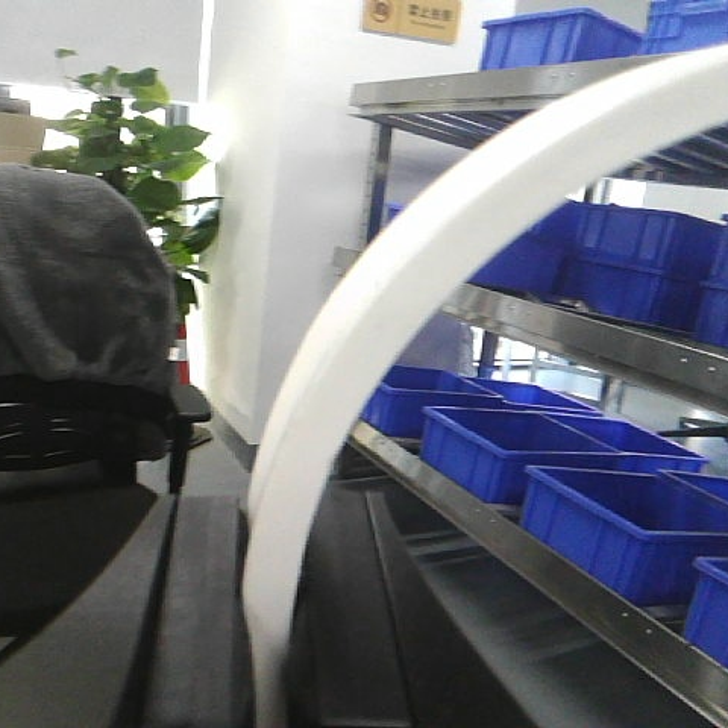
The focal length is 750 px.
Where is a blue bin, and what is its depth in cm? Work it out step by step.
Location: (722, 615)
Edges: (721, 558), (721, 663)
Apparent size = 663 − 558 = 105 px
Real size ≈ 17.9 cm
Depth = focal length × real size ÷ apparent size = 750 × 17.9 ÷ 105 = 127.9 cm
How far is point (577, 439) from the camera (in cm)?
212.5
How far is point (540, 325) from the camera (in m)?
1.710
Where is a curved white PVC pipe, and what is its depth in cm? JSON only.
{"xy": [655, 105], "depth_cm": 7.4}
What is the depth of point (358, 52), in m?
2.452
